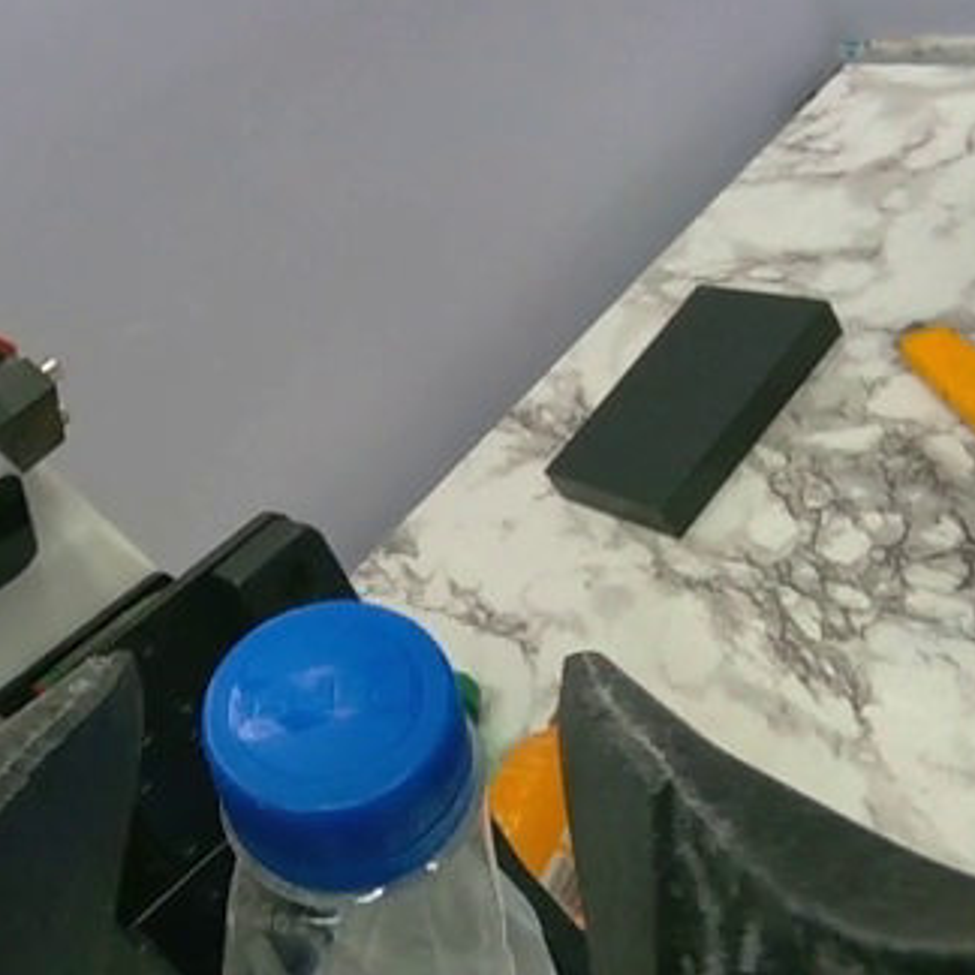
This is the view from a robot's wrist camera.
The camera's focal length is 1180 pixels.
Is the width of the blue cap @ column 332, row 714 over 1 cm? (Y/N)

Y.

The blue cap @ column 332, row 714 won't move. To reach it, does the bottle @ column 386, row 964 go up or down in the image?

Up.

